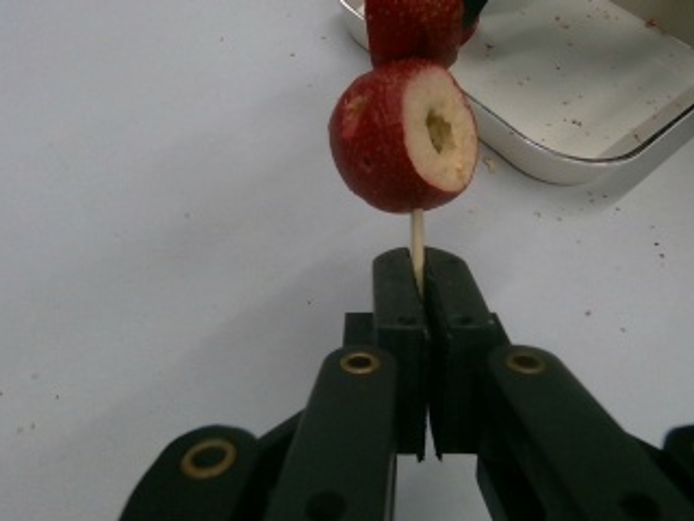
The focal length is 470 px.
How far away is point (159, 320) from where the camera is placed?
0.133 meters

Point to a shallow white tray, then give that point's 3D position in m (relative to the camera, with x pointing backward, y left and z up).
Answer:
(610, 103), at (-0.194, -0.112, 0.067)

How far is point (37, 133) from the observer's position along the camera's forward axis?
169 mm

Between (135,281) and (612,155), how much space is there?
17.5 cm

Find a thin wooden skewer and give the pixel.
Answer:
[417,233]

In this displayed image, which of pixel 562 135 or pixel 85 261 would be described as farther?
pixel 562 135

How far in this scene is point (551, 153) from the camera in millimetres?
152

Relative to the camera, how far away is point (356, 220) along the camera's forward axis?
6.13 inches

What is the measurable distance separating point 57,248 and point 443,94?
0.126 m

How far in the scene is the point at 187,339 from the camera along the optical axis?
0.427 feet

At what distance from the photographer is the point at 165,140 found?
171 mm

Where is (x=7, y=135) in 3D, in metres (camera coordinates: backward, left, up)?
(-0.168, 0.119, 0.044)

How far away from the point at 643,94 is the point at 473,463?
17.8 centimetres

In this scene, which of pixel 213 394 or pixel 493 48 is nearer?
pixel 213 394

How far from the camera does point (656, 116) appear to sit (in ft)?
0.627

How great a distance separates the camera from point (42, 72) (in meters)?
0.187

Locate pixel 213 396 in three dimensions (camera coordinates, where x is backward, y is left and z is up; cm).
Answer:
(-12.2, 3.4, -3.5)

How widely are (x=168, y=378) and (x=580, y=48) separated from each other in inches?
8.74

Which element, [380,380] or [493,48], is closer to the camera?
[380,380]
